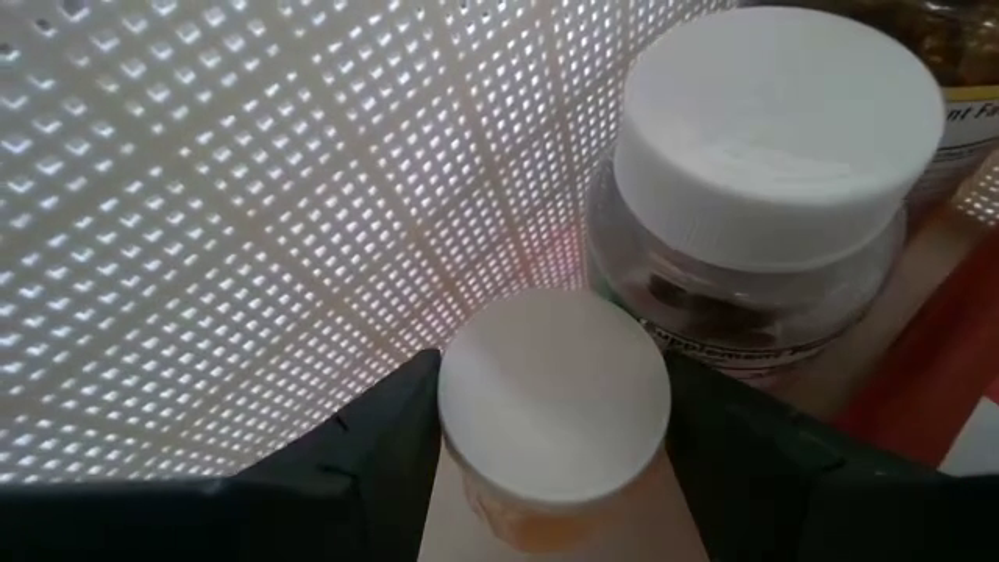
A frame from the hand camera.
The left/right displacement of the white-capped bottle at pixel (553, 420) relative to the tool tip is 0.002m to the left.
The depth of the white-capped bottle at pixel (553, 420) is 0.092m.
